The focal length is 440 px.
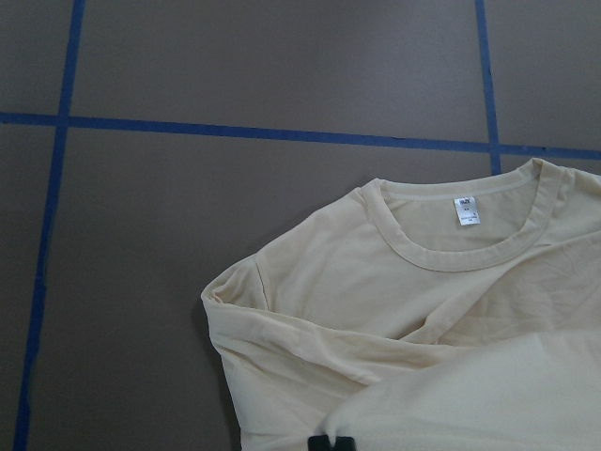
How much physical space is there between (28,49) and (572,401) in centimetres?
51.0

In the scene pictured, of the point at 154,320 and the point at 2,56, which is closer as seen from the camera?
the point at 154,320

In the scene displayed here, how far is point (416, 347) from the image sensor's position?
0.37m

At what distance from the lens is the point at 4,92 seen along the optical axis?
1.265 ft

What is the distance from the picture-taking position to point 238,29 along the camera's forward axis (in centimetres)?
42.0

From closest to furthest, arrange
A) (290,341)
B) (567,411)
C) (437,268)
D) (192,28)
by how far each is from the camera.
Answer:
1. (567,411)
2. (290,341)
3. (437,268)
4. (192,28)

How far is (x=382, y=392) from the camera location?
0.23 metres

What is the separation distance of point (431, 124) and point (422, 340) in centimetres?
20.3

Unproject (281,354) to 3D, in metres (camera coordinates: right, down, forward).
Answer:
(-0.016, 0.103, 0.355)

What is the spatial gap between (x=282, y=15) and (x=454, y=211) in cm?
25.2

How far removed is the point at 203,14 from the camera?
16.53 inches

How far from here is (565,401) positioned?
26.5cm

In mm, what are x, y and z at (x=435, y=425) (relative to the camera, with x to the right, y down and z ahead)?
(70, 103, 228)

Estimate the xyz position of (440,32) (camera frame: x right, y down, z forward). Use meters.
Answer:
(0.142, -0.198, 0.443)

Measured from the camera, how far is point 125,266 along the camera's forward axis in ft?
1.20

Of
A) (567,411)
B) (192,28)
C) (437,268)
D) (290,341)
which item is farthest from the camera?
(192,28)

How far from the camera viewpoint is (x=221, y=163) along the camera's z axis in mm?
392

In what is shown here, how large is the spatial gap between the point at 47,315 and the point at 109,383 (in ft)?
0.25

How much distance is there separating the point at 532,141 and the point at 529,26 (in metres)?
0.13

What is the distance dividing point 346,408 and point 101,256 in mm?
256

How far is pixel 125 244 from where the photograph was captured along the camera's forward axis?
0.37m

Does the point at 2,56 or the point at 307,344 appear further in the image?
the point at 2,56

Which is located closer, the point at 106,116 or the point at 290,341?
the point at 290,341
